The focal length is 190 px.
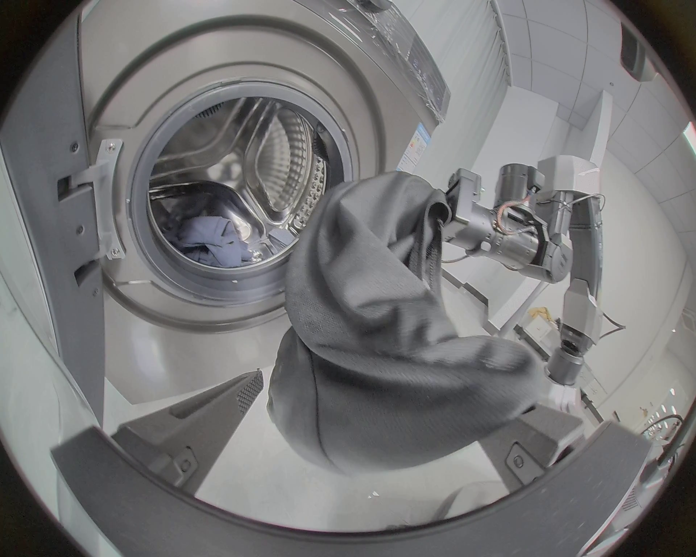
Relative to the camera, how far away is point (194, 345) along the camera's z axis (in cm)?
27.8

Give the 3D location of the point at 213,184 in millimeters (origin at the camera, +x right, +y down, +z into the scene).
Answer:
(-322, -227, 365)

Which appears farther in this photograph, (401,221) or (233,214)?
(233,214)

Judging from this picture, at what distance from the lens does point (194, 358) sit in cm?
29.4

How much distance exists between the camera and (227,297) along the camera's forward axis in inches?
11.16

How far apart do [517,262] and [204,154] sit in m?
0.601

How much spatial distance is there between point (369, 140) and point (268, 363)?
586 mm

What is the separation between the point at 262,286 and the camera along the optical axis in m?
0.329

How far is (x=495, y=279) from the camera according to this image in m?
2.094

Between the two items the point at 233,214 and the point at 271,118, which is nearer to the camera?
the point at 271,118

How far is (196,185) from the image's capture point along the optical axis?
0.343 meters

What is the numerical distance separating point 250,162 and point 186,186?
0.166 m

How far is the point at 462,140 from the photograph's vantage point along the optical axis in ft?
4.474

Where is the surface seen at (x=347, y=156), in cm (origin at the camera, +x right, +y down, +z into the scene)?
(0.0, -18.3, 25.3)

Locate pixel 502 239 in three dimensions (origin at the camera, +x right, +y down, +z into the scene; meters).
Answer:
(0.172, -0.043, 0.169)

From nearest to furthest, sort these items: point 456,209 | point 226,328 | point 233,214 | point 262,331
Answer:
point 456,209 → point 226,328 → point 262,331 → point 233,214

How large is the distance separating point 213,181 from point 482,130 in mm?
2590

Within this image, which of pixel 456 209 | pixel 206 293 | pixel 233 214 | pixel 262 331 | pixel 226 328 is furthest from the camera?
pixel 233 214

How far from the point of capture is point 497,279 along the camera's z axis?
2071 mm

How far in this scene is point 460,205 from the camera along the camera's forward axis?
0.148m

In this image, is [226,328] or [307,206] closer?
[226,328]

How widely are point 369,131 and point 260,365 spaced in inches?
23.47

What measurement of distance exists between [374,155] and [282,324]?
15.77 inches
